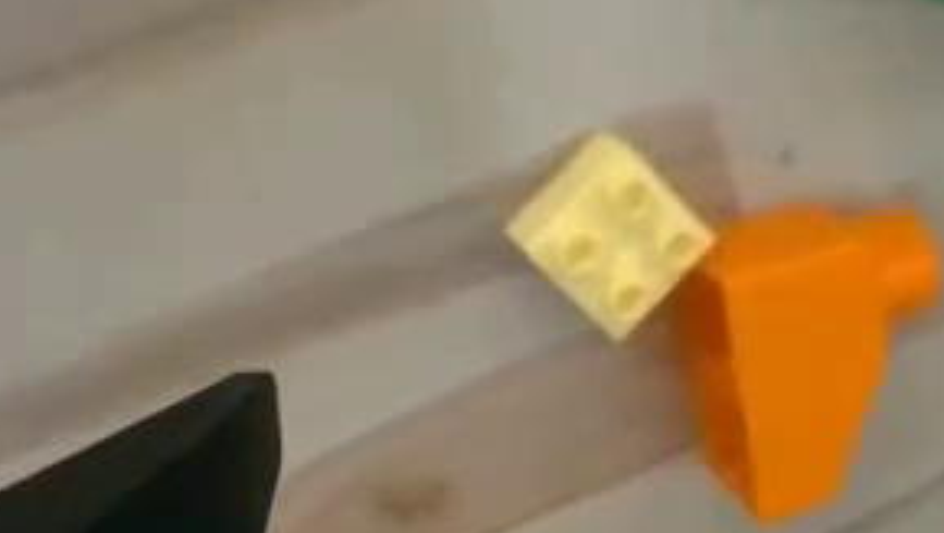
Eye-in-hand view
For someone opposite the camera, to bring the small pale yellow square block at x=609, y=233 closer to the chunky orange plastic block at x=805, y=282, should I say move it to your right or left?

left

Suppose the robot picks up the chunky orange plastic block at x=805, y=282, then the small pale yellow square block at x=609, y=233. Which way does its hand move between the picks, left or right?

left

